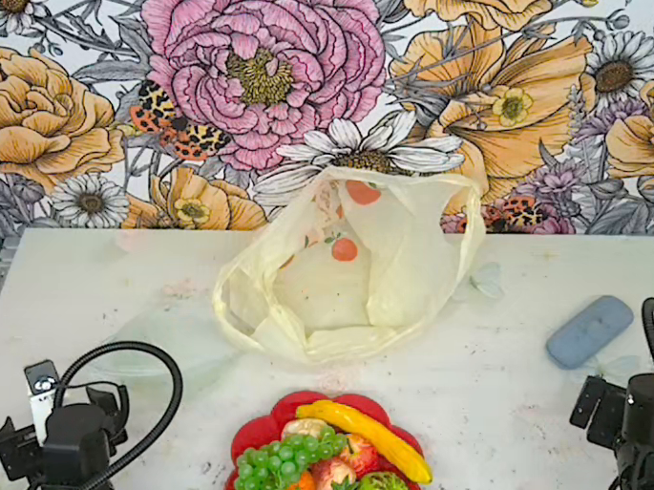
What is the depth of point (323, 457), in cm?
87.6
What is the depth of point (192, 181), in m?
1.183
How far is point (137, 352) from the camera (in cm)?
77.3
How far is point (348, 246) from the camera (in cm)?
123.4
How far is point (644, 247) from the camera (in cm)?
125.8
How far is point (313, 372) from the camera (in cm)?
106.1
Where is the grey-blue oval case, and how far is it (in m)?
(582, 337), 1.068 m
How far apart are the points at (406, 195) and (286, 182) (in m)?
0.213
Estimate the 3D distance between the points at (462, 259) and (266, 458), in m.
0.396
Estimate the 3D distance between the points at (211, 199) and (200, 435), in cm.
41.4
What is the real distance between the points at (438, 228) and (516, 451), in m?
0.345
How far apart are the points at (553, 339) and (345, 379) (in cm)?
31.8
